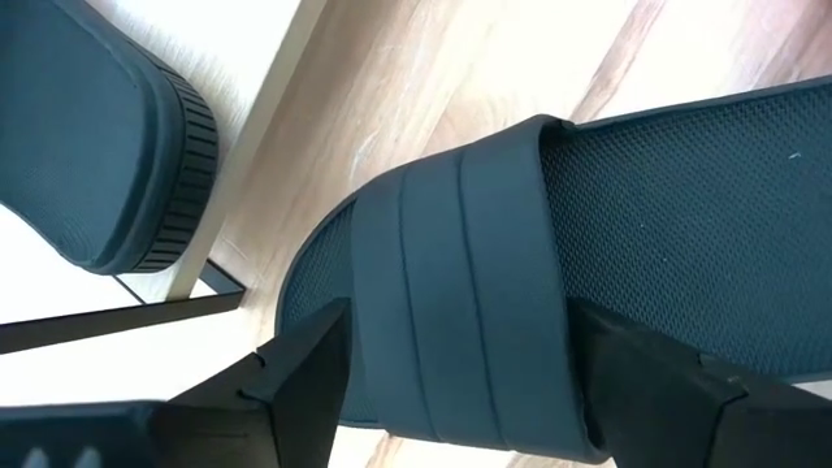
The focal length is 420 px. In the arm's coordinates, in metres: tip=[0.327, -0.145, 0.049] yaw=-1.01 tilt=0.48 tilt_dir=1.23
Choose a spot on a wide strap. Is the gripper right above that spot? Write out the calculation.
Wide strap: at (460, 300)
Spot straight below the gripper: (458, 311)
Offset right in the image ≈ 0.001 m
Offset up in the image ≈ 0.003 m
Image right, in the arm's axes = (cos(yaw), sin(yaw)) = (cos(-1.01), sin(-1.01)) = (0.532, -0.847)
Image up, in the arm's axes = (-sin(yaw), cos(yaw)) = (0.847, 0.532)
Move = offset right × image right + offset up × image up = 0.001 × (0.532, -0.847) + 0.003 × (0.847, 0.532) = (0.003, 0.001) m
Target = tip + move = (0.327, -0.145) + (0.003, 0.001) = (0.330, -0.144) m
Distance to move = √(0.003² + 0.001²) = 0.003 m
Lined up (within 0.02 m)? 0.003 < 0.02, so yes
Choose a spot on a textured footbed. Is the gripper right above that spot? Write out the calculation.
Textured footbed: at (689, 186)
Spot straight below the gripper: (458, 311)
Offset right in the image ≈ 0.062 m
Offset up in the image ≈ 0.034 m
Image right, in the arm's axes = (cos(yaw), sin(yaw)) = (cos(-1.01), sin(-1.01)) = (0.532, -0.847)
Image up, in the arm's axes = (-sin(yaw), cos(yaw)) = (0.847, 0.532)
Move = offset right × image right + offset up × image up = 0.062 × (0.532, -0.847) + 0.034 × (0.847, 0.532) = (0.062, -0.034) m
Target = tip + move = (0.327, -0.145) + (0.062, -0.034) = (0.389, -0.179) m
Distance to move = √(0.062² + (-0.034)²) = 0.071 m
Lined up (within 0.02 m)? 0.071 ≥ 0.02, so no
